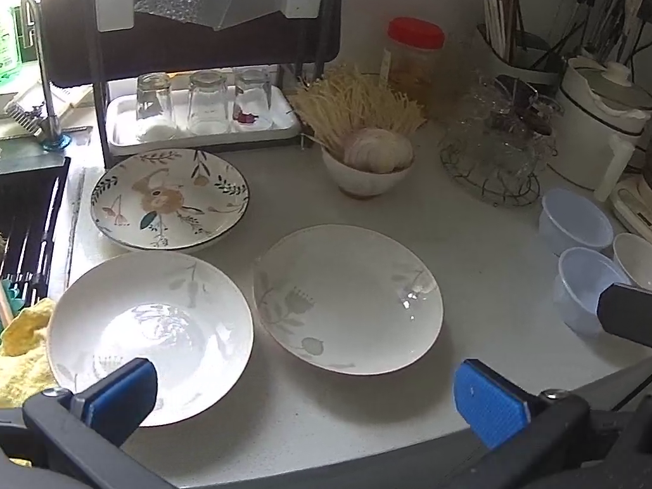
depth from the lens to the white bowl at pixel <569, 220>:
0.63 metres.
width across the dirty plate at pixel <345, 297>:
0.19 metres.
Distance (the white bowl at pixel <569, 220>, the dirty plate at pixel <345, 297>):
0.39 metres.
